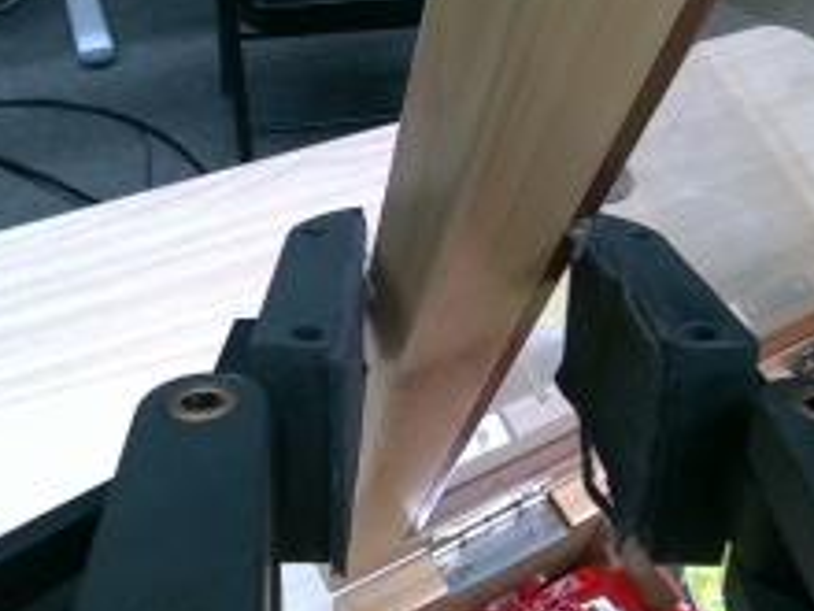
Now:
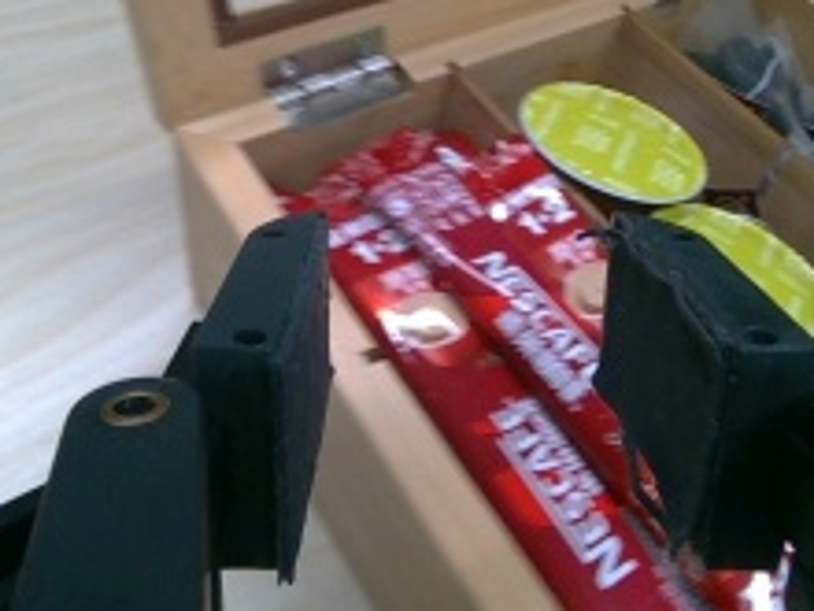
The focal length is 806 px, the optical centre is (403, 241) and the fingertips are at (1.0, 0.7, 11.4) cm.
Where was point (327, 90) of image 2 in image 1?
[482, 534]
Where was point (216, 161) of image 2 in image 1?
out of view
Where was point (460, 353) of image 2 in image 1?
out of view
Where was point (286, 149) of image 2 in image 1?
out of view
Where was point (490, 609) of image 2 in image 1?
out of view
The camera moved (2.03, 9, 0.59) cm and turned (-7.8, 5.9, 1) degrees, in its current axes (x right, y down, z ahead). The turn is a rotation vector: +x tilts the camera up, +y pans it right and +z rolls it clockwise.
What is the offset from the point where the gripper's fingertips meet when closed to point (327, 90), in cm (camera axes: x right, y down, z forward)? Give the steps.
Same point in image 1: (482, 534)
Lens distortion: small
Corrected for the turn = (482, 534) rotated by (7.8, -5.9, -1) degrees = (401, 413)
Disparity in y = 413 - 90 = 323 px
Pixels from centre = 413 - 241 = 172 px
Depth = (focal length × move down - pixels from centre × move ahead) / disparity = (806 × 9 - 172 × 0.59) / 323 = (7254 - 101.48) / 323 = 7152.52 / 323 = 22.1 cm
Right of the camera = (x - centre x) × depth / focal length = (327 - 403) × 22.1 / 806 = -2.1 cm
Down from the camera = (y - centre y) × depth / focal length = (90 - 241) × 22.1 / 806 = -4.1 cm
Offset = (right, down, depth) - fingertips = (-2.1, -4.1, 22.1) - (1.0, 0.7, 11.4) = (-3.1, -4.8, 10.7) cm
Would closing now pinch that exact spot? no
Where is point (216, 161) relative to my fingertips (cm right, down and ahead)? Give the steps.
Same point in image 1: out of view, so can't triangulate
Depth by eye ≈ 19.5 cm
Right of the camera = (x - centre x) × depth / focal length = (216 - 403) × 19.5 / 806 = -4.5 cm
Down from the camera = (y - centre y) × depth / focal length = (161 - 241) × 19.5 / 806 = -1.9 cm
Offset = (right, down, depth) - fingertips = (-4.5, -1.9, 19.5) - (1.0, 0.7, 11.4) = (-5.5, -2.6, 8.1) cm
Would closing now pinch that exact spot? no
